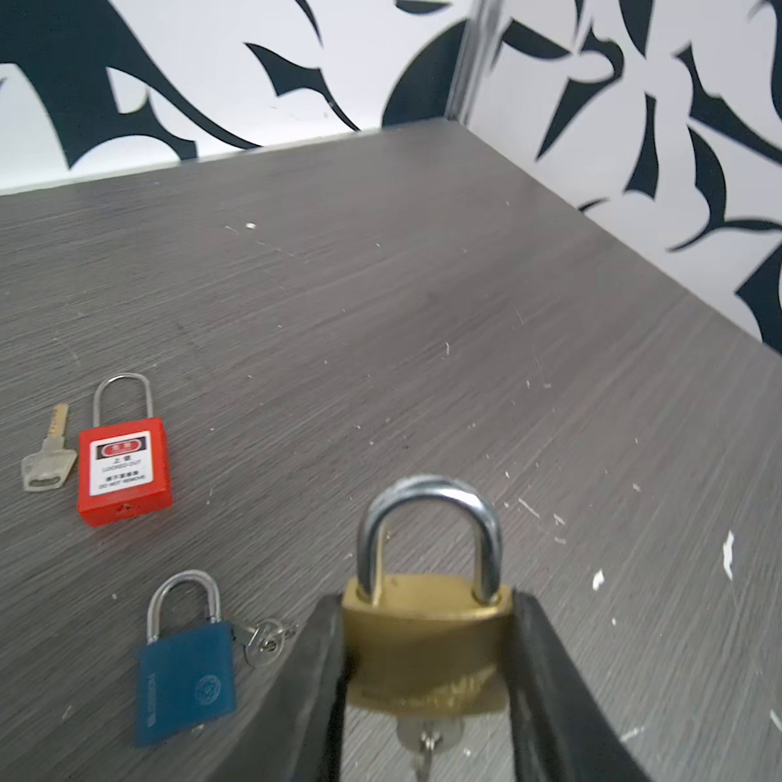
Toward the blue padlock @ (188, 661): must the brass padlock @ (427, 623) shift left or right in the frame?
left
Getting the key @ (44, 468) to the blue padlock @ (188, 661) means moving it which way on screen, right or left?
right
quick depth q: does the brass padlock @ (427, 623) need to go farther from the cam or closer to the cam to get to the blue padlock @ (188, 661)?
farther
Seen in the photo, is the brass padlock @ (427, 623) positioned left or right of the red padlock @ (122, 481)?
right
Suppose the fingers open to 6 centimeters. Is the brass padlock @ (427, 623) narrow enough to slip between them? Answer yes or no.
yes
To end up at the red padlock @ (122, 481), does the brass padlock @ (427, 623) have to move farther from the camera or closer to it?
farther
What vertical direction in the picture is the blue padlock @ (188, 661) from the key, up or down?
down
